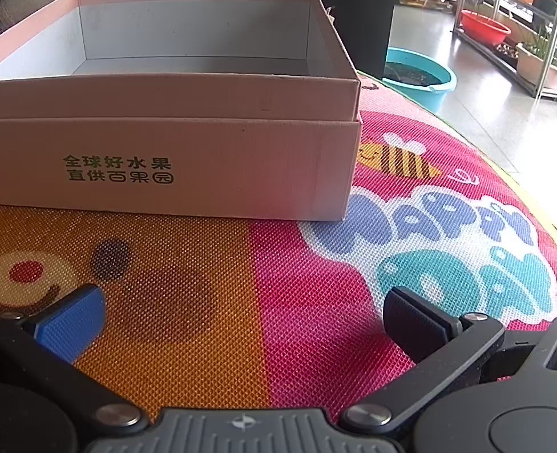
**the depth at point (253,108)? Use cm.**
Depth: 15.1 cm.

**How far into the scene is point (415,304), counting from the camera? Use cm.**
I'd estimate 11.4 cm.

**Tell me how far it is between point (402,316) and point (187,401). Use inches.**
I get 2.8 in.

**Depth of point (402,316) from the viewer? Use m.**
Around 0.122 m.

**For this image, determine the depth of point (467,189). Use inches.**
About 8.6 in.

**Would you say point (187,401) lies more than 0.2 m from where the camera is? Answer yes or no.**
No.

